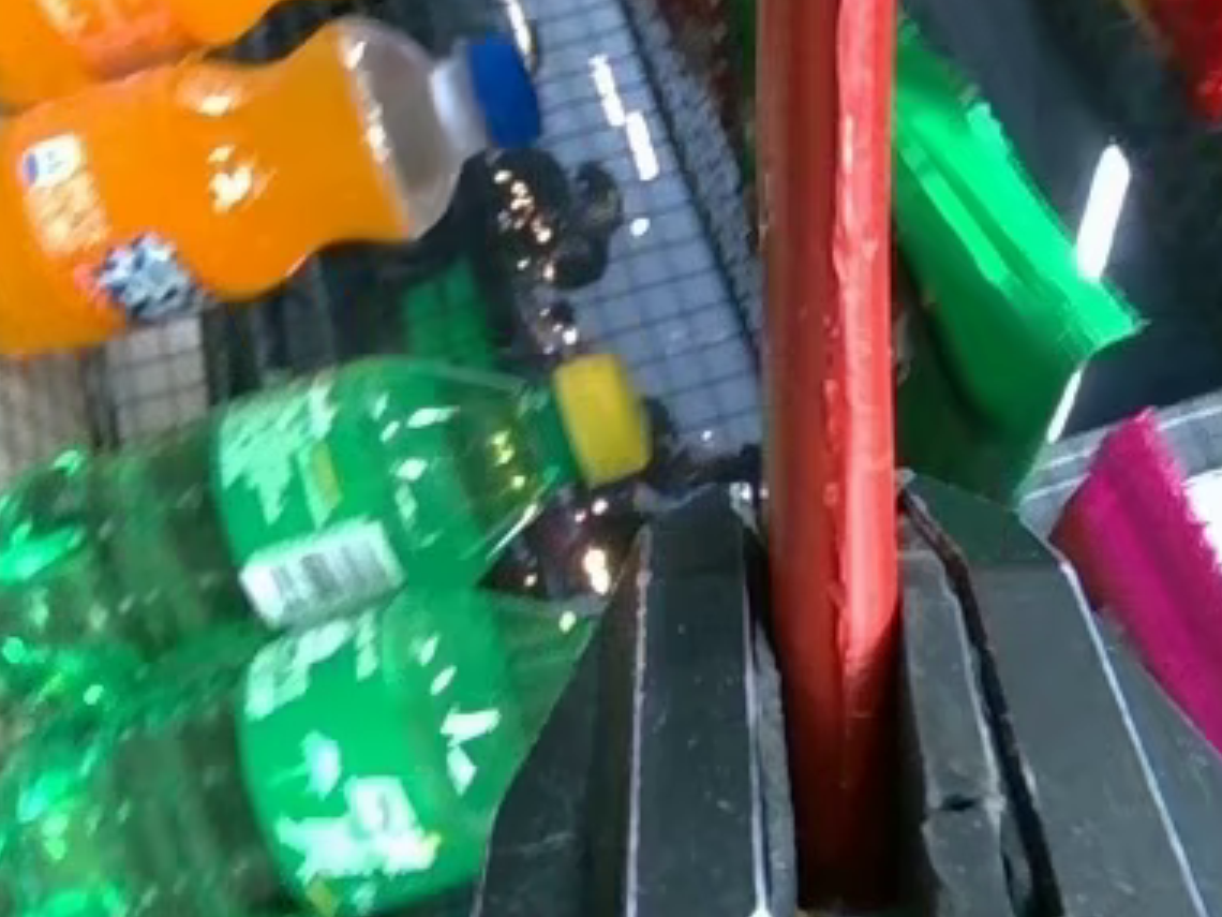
> If the wrist camera were aimed at the bottle seen at (107, 210), which way should it pan to aim at the cap seen at (602, 407), left or right?
Right
> If a report wrongly lists one of the cap seen at (602, 407) or the bottle seen at (107, 210) as the larger, which one does it list?
The cap
> Does moving the bottle seen at (107, 210) a short way to the right in the image take it farther from the cap seen at (602, 407)?
No
> Holding which one near the lens would still let the robot see more of the scene, the bottle seen at (107, 210) or the cap seen at (602, 407)?
The cap
> In a Cartesian frame with y pointing up over the image, would subtracting the y of the bottle seen at (107, 210) from the y of the cap seen at (602, 407) give a positive or negative number?
Negative
